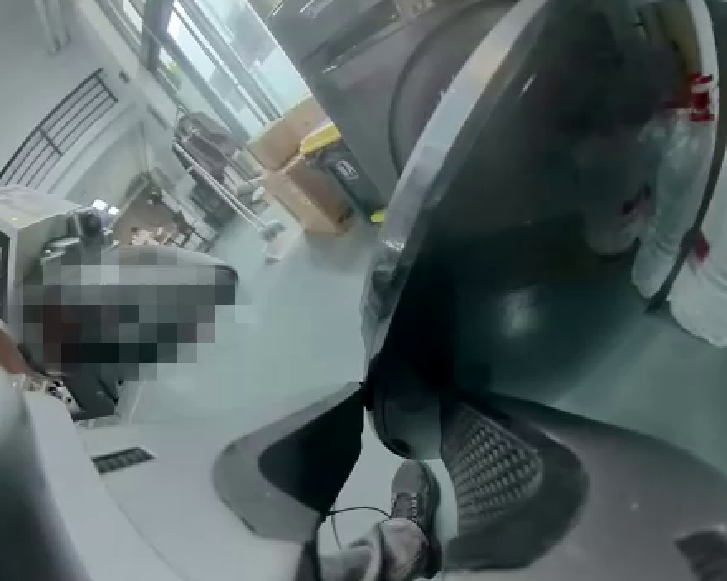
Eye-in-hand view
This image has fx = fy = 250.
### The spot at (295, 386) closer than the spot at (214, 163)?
Yes

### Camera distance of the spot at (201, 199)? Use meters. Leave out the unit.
3.56

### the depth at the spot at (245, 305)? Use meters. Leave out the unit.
1.68

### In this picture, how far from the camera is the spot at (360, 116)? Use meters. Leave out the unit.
0.35

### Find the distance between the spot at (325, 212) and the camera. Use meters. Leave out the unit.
1.34

